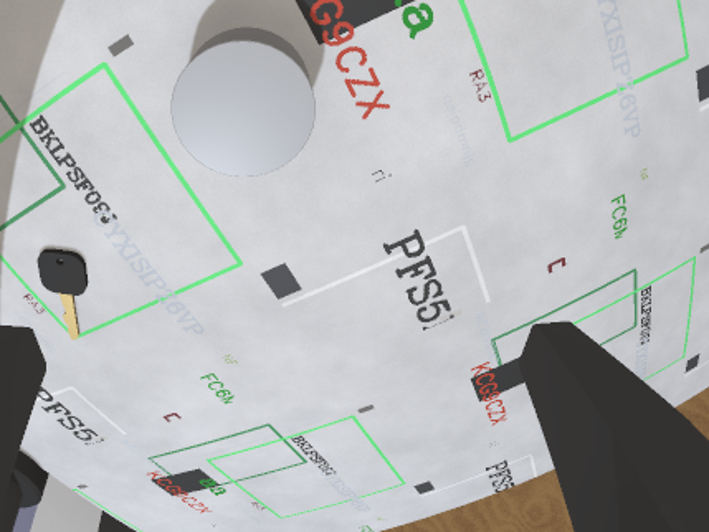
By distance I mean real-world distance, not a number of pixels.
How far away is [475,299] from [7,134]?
246mm

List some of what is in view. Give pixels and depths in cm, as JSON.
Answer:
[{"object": "cylinder", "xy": [243, 103], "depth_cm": 15.8}, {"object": "key", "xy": [65, 281], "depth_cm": 22.0}]

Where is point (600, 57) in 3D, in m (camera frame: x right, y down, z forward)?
(0.115, -0.091, 0.195)

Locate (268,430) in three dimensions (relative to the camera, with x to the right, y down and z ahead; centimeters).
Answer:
(-5.4, 10.8, 31.2)

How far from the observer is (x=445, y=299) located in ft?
0.86

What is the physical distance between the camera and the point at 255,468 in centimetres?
33.9

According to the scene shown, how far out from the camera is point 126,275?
8.93 inches

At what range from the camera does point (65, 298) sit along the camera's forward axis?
22.6 cm

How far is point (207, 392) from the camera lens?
0.28 meters

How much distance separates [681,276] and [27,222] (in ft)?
1.27

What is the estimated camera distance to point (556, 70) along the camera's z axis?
7.73 inches

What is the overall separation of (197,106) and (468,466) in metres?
0.34

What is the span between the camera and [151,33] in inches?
6.46

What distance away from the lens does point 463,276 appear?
256mm
